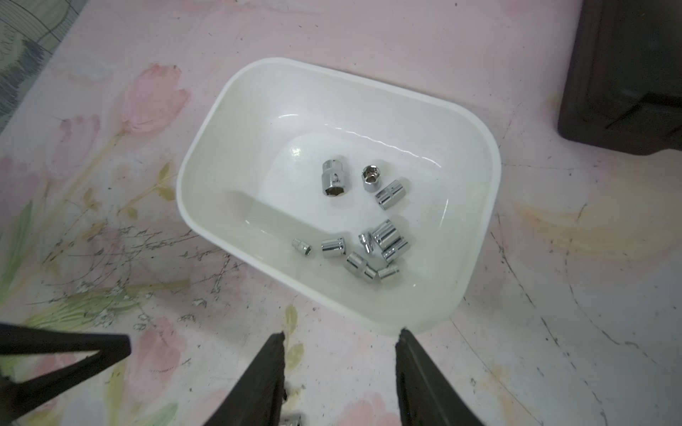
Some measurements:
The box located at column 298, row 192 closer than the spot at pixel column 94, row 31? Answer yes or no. Yes
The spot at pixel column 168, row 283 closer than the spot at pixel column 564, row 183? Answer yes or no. No
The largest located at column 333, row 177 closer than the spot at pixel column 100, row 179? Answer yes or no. Yes
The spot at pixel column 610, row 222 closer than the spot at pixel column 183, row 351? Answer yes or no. Yes
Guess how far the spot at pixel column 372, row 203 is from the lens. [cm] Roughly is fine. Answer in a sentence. I'd estimate 24cm.
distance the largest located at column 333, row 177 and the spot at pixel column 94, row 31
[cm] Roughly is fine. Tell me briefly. Around 50cm, point to point.
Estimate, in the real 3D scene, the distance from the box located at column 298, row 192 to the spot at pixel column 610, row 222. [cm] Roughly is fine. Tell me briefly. Somewhere around 28cm.
